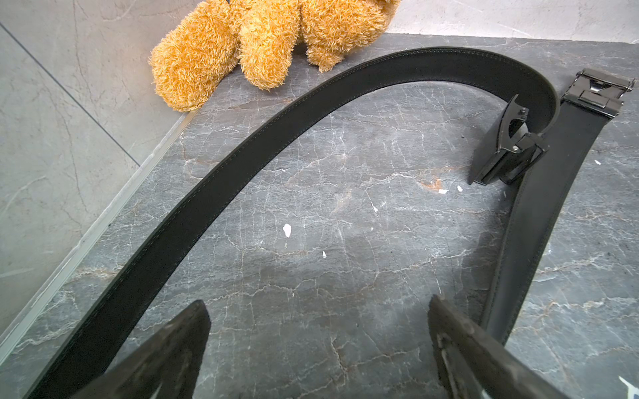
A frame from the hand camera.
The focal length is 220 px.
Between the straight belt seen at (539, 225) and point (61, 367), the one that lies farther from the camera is the straight belt seen at (539, 225).
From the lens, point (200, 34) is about 26.4 cm away.
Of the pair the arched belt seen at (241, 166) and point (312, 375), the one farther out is the arched belt seen at (241, 166).
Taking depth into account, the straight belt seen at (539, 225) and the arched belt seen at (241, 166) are 23.2 cm apart.
